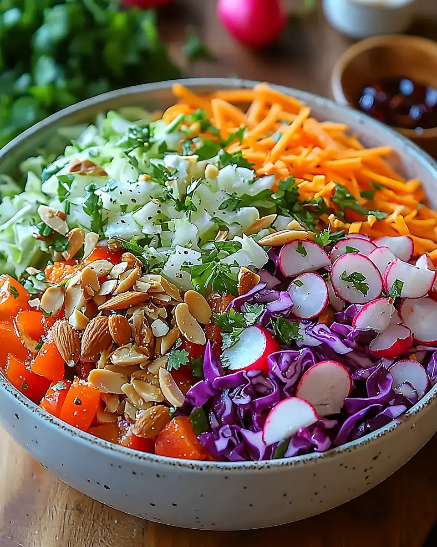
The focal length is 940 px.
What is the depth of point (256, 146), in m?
0.55
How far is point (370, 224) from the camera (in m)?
0.51
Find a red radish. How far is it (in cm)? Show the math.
Position in the image: (325, 386)
Opposite edges: (313, 405), (340, 363)
Size in the image = sqrt((340 - 313)^2 + (405 - 363)^2) = 50 px
Real size ≈ 2.3 cm
Depth = focal length * real size / size in the image = 940 * 2.3 / 50 = 43.2 cm
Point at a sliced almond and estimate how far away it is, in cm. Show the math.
Position in the image: (124, 301)
Opposite edges: (99, 307), (148, 295)
Size in the image = sqrt((148 - 99)^2 + (307 - 295)^2) = 50 px
Real size ≈ 2.5 cm
Depth = focal length * real size / size in the image = 940 * 2.5 / 50 = 47.0 cm
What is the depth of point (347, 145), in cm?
57.8
